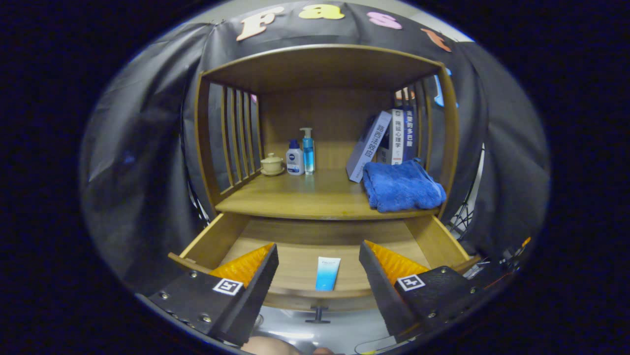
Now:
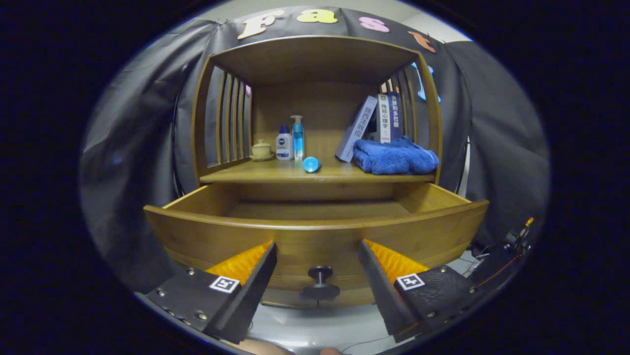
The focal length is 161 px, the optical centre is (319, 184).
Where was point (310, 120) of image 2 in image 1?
[321, 129]
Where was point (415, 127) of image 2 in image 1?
[429, 151]
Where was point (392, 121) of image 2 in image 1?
[406, 139]
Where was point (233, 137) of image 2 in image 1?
[242, 154]
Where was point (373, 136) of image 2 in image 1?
[385, 152]
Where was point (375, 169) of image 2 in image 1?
[380, 208]
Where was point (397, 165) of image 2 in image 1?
[403, 205]
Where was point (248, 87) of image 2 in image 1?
[253, 95]
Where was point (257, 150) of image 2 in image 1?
[268, 166]
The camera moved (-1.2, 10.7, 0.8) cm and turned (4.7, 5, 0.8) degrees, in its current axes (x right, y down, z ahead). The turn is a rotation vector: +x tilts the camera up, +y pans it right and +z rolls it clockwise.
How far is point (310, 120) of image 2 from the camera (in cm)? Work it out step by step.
Same point in image 1: (321, 129)
Lens distortion: too large to triangulate
Estimated depth: about 59.2 cm
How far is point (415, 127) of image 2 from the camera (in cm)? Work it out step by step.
Same point in image 1: (429, 151)
Lens distortion: too large to triangulate
Estimated depth: about 35.3 cm
